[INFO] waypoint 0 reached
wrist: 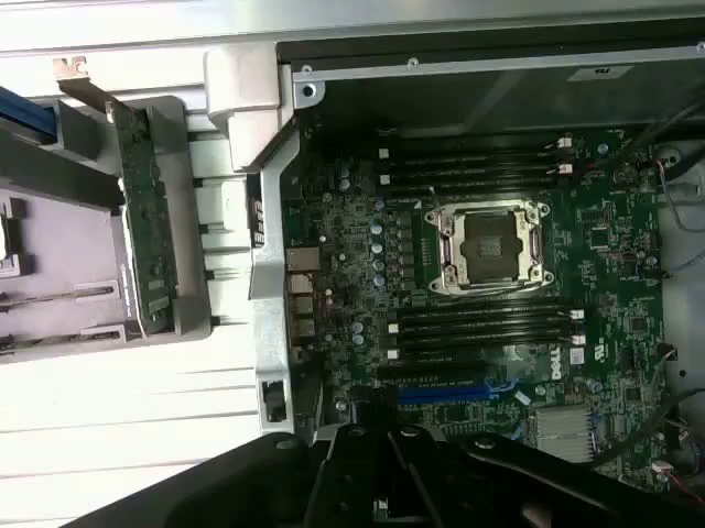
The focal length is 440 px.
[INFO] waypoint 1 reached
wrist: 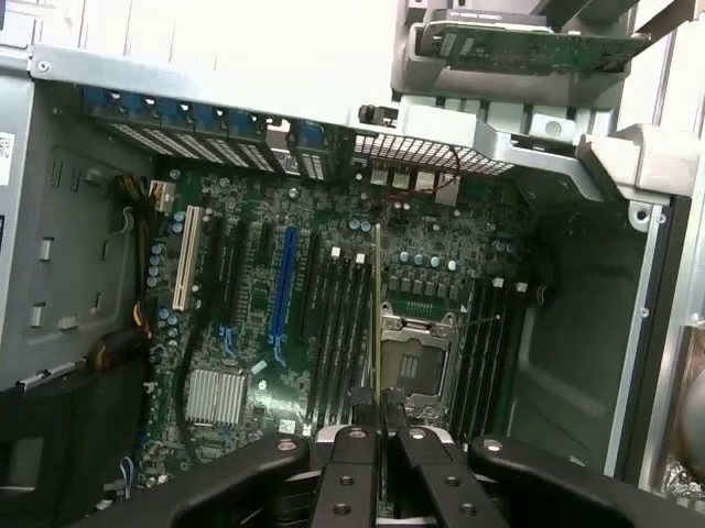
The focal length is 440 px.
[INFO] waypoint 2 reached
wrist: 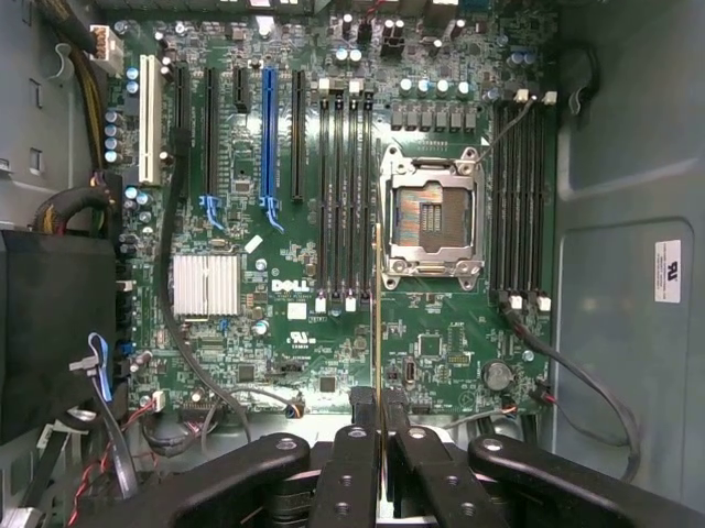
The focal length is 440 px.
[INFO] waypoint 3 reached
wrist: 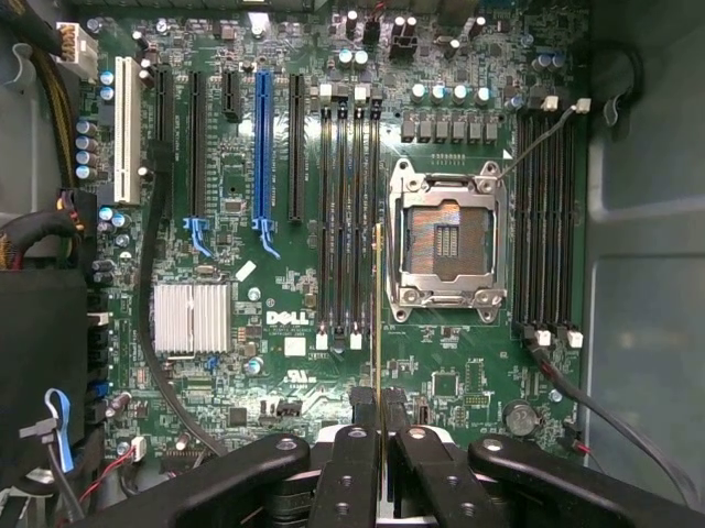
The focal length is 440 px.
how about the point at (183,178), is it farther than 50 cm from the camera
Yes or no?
no
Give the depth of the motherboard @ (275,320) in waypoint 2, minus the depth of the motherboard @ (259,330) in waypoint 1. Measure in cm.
-5.8 cm
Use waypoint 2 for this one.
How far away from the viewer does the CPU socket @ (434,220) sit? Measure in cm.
~31.2 cm
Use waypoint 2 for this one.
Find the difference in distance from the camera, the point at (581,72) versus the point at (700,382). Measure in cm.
~9.9 cm
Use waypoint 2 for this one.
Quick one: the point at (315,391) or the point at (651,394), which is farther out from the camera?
the point at (315,391)
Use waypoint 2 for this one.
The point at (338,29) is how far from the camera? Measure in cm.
~30.9 cm
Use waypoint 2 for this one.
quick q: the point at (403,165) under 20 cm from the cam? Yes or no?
no
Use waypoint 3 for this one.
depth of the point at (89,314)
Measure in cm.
~26.6 cm
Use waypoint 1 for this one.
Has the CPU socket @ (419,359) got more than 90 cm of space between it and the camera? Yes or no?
no
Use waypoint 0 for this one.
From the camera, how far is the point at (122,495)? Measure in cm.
~37.1 cm
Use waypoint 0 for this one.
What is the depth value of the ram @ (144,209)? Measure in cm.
~30.8 cm
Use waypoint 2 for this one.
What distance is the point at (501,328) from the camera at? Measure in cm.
~31.9 cm
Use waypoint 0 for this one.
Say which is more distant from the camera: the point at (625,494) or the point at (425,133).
the point at (425,133)
